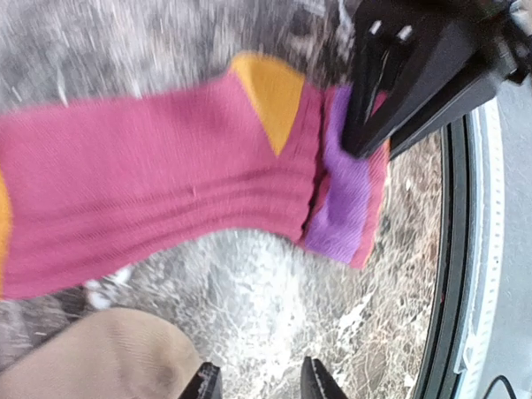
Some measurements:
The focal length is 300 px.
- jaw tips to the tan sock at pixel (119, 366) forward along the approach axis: 1.1 cm
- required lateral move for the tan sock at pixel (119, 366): left
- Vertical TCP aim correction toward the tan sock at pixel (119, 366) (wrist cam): down
